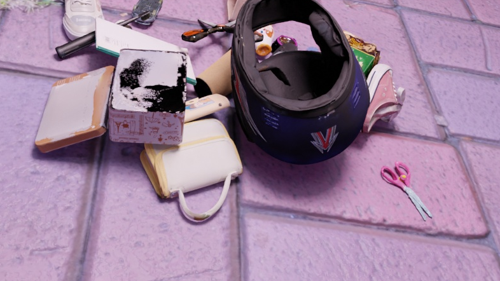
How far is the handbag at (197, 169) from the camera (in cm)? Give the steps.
Opposite edges: (184, 124), (224, 201)
Actual span parallel to the image plane ≈ 15.2 cm
Span in pixels = √((224 − 184)² + (201 − 124)²) = 87 px
Focal length ≈ 580 px
Depth = focal length × actual span ÷ span in pixels = 580 × 15.2 ÷ 87 = 101.3 cm
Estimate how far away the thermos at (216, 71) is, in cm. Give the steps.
Opposite edges: (226, 52), (225, 96)
Actual span parallel to the image plane ≈ 9.2 cm
Span in pixels = √((226 − 225)² + (96 − 52)²) = 44 px
Depth = focal length × actual span ÷ span in pixels = 580 × 9.2 ÷ 44 = 121.3 cm
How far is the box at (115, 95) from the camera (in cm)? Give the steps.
Opposite edges: (44, 107), (185, 100)
Actual span parallel to the image plane ≈ 25.2 cm
Span in pixels = √((185 − 44)² + (107 − 100)²) = 141 px
Depth = focal length × actual span ÷ span in pixels = 580 × 25.2 ÷ 141 = 103.7 cm
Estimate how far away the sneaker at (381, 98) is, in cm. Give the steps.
Opposite edges: (374, 66), (368, 132)
Actual span parallel to the image plane ≈ 14.0 cm
Span in pixels = √((374 − 368)² + (132 − 66)²) = 66 px
Depth = focal length × actual span ÷ span in pixels = 580 × 14.0 ÷ 66 = 123.0 cm
